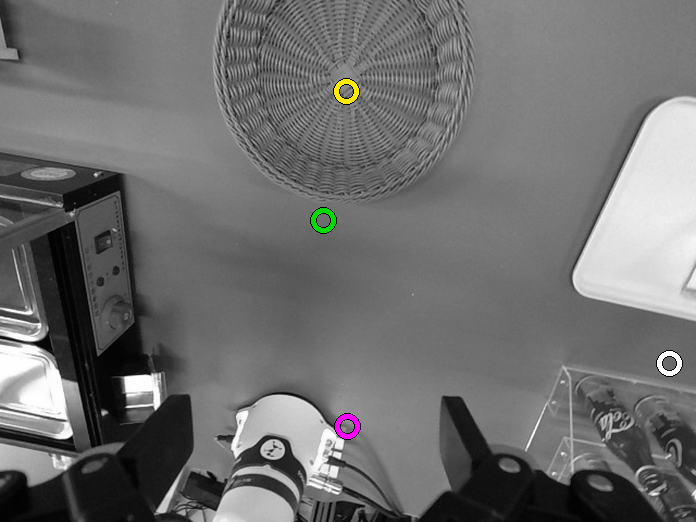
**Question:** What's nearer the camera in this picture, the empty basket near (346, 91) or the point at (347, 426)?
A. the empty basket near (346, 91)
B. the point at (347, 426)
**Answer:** A.

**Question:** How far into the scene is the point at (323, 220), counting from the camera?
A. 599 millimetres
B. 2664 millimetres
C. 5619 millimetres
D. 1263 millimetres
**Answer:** A.

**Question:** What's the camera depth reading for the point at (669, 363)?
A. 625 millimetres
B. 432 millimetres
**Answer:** A.

